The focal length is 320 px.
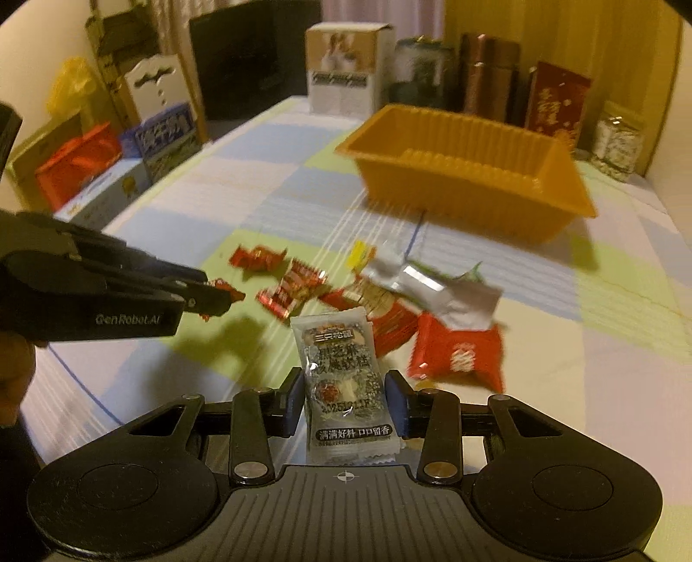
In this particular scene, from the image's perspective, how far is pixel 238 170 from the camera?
16.19 inches

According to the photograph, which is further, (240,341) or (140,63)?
(140,63)

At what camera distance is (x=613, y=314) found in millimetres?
229

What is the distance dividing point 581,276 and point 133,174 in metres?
0.930

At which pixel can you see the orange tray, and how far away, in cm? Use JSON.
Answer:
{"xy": [454, 195], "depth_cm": 29.4}

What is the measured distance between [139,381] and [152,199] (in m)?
0.291

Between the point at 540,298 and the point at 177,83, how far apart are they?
1.570m

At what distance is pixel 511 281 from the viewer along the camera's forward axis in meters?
0.261

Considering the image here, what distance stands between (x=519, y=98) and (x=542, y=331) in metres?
0.472

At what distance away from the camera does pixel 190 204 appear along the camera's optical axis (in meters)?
0.359

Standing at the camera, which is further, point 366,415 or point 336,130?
point 336,130

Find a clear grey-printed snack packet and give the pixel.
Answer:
[340, 376]

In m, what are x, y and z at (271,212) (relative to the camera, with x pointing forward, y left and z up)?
(0.337, 0.082, 0.093)

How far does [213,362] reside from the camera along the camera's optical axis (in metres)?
0.218

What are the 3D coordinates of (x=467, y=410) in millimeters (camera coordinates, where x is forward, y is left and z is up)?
(85, -35, -32)

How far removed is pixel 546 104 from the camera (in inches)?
15.78

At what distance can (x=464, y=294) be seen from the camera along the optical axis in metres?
0.226

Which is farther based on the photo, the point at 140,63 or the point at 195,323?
the point at 140,63

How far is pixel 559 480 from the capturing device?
0.046 m
